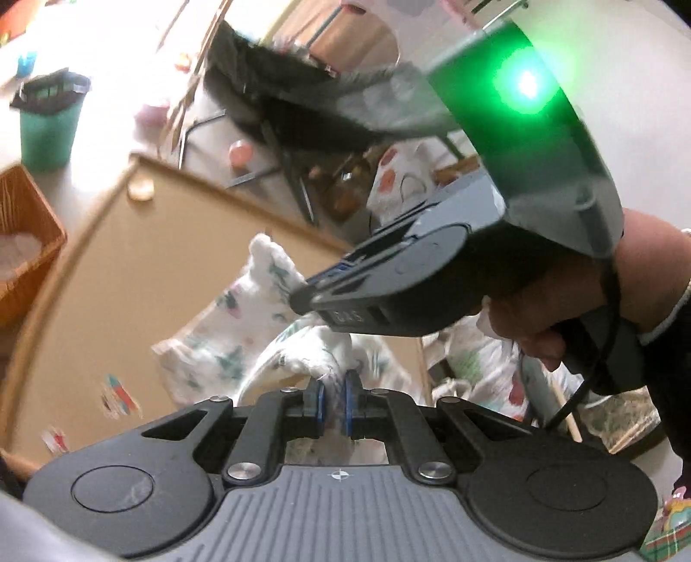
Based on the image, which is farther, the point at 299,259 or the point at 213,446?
the point at 299,259

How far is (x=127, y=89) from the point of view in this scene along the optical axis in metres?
0.961

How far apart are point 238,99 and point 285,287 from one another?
664mm

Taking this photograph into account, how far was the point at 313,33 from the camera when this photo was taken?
1.940 m

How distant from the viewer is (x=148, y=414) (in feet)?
0.593

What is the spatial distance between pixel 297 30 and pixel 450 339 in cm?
262.6

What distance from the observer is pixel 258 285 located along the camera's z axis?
0.583ft

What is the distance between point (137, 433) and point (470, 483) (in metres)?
0.075

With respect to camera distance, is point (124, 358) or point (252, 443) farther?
point (124, 358)

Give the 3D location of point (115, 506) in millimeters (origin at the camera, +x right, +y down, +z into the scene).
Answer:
(-40, 37, 38)

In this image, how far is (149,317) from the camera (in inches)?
8.56

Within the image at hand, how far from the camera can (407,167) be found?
3.635ft

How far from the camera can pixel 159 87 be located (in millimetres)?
954

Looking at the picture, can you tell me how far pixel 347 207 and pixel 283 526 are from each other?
1342 millimetres

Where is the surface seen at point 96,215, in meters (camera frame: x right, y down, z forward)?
(-0.219, -0.074, 0.221)

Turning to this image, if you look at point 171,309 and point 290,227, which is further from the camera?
point 290,227

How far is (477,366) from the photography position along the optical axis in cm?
80.2
